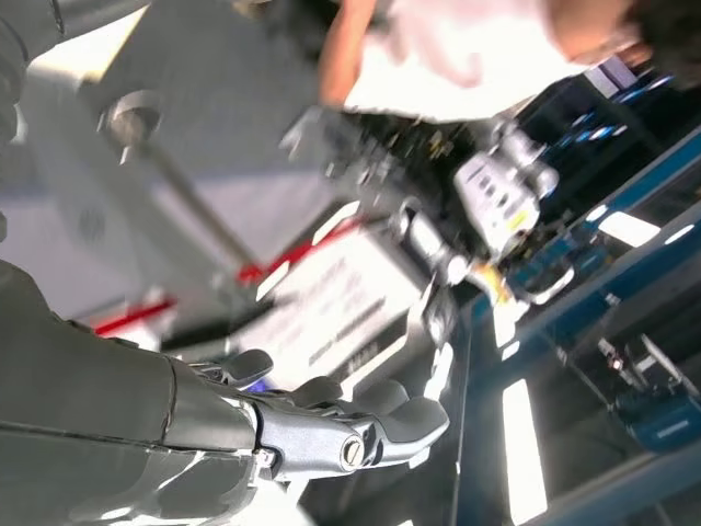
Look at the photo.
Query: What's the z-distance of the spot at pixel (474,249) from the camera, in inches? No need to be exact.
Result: 75 inches
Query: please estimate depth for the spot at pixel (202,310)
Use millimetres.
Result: 1295 millimetres
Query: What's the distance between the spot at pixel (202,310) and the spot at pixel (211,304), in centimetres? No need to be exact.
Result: 3 centimetres
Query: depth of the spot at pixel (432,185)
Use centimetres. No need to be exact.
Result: 193 centimetres
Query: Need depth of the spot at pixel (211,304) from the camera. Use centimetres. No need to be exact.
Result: 131 centimetres
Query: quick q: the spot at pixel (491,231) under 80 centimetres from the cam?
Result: no
